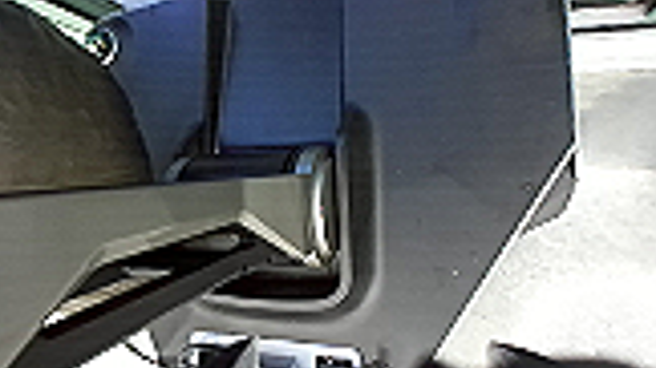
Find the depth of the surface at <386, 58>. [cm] Approximately 39.5 cm.
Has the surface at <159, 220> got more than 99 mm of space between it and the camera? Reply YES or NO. YES.
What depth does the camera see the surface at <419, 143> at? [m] Approximately 0.385 m.
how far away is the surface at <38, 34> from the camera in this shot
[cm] Approximately 25.9 cm.
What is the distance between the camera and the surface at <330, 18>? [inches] Approximately 16.6 in.
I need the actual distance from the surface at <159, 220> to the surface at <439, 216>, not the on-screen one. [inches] Approximately 10.9 in.
